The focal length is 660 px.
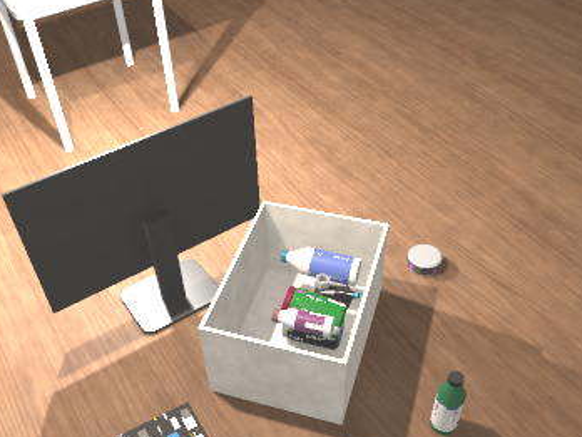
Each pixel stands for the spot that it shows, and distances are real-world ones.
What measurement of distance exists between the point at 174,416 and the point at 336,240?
549mm

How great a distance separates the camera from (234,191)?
5.156ft

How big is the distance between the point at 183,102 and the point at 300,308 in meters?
1.154

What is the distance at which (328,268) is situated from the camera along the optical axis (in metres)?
1.518

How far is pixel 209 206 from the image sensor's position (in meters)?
1.549

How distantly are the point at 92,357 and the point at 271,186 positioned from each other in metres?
0.733

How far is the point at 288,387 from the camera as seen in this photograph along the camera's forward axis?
52.50 inches

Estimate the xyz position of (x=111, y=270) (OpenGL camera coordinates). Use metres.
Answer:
(-0.405, -0.117, -1.474)

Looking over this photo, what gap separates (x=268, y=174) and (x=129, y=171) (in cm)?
69.3

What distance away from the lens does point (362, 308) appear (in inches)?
51.94

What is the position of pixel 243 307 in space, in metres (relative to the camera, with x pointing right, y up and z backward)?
(-0.112, -0.209, -1.544)

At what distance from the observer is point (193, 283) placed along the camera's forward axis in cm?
166.2

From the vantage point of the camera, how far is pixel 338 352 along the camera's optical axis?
150.4 cm

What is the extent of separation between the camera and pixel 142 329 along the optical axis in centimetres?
155.6
